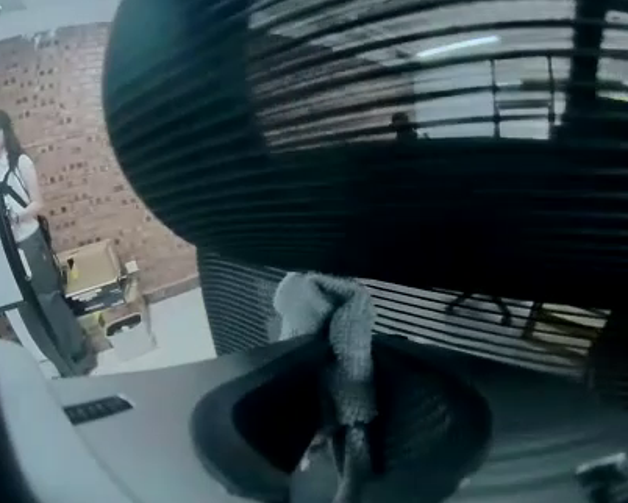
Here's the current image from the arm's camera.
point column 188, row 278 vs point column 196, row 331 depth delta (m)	0.47
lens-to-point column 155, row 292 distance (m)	1.95
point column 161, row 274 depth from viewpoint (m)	1.98
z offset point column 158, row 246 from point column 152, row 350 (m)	0.47
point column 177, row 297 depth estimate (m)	2.04
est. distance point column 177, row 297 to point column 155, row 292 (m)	0.20
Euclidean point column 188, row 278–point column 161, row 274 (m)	0.24
